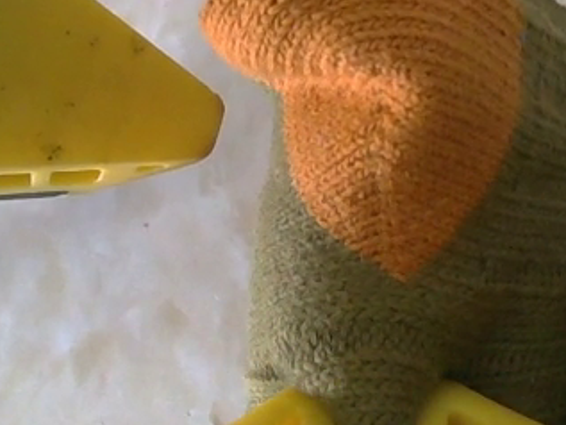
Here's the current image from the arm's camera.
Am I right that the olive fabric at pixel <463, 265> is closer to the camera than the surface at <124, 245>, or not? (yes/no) yes
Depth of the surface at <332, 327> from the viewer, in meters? 0.081 meters
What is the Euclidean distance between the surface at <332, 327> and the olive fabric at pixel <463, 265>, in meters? 0.017 meters
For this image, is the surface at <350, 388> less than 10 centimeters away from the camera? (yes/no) yes
